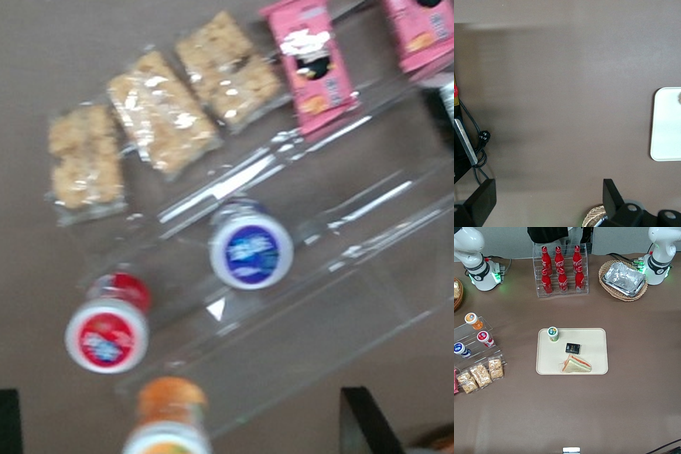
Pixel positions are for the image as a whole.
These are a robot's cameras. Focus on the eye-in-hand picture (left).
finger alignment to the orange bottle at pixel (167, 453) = left 26 mm, down 134 mm
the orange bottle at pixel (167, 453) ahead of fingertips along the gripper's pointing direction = 185 mm
